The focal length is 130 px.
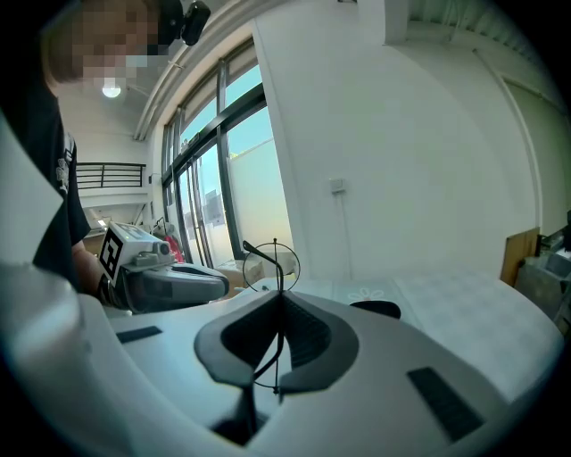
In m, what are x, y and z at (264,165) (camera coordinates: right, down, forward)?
(-0.211, -0.651, 1.374)

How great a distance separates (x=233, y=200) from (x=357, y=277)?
1570 millimetres

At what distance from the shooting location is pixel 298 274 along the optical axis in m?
0.96

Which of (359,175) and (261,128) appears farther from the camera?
(261,128)

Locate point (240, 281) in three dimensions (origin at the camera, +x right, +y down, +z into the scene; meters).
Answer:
(-0.382, 0.492, 1.096)

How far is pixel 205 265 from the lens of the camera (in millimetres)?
2089

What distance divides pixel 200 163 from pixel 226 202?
999 mm

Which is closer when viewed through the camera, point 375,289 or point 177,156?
point 375,289

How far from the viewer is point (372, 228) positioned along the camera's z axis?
2.349 ft

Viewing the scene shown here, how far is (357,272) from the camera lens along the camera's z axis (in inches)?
30.90

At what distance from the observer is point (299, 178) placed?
0.88 meters

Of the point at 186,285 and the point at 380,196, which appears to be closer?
the point at 186,285

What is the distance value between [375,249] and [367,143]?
25.37 inches

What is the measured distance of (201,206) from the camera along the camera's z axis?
77.76 inches

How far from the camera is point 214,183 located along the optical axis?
176.0cm

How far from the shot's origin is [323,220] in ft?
2.78

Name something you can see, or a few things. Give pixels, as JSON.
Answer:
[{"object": "glasses", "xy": [275, 268]}]

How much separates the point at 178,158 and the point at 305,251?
294.0cm
